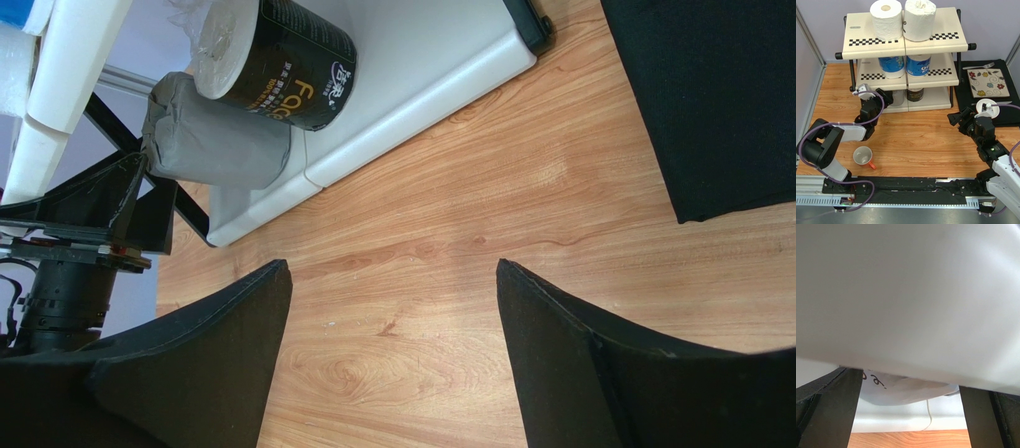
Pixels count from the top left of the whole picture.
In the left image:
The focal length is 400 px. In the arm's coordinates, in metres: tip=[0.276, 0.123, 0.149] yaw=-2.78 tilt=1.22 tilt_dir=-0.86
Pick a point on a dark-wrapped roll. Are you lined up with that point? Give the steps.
Dark-wrapped roll: pixel (290, 65)
Going straight down, the gripper lands at: (545, 281)
Gap right in the picture ≈ -0.149 m
Gap up in the picture ≈ 0.171 m
Picture right, in the arm's axes = (cos(yaw), sin(yaw)) = (cos(-2.78), sin(-2.78)) = (-0.935, -0.354)
Picture up, in the arm's axes = (-sin(yaw), cos(yaw)) = (0.354, -0.935)
Move = gap right × picture right + gap up × picture up = -0.149 × (-0.935, -0.354) + 0.171 × (0.354, -0.935) = (0.200, -0.107) m
Goal = tip + move = (0.276, 0.123) + (0.200, -0.107) = (0.476, 0.016) m
Distance to move = √(0.200² + (-0.107)²) = 0.227 m
Lined up (within 0.02 m)? 0.227 ≥ 0.02, so no
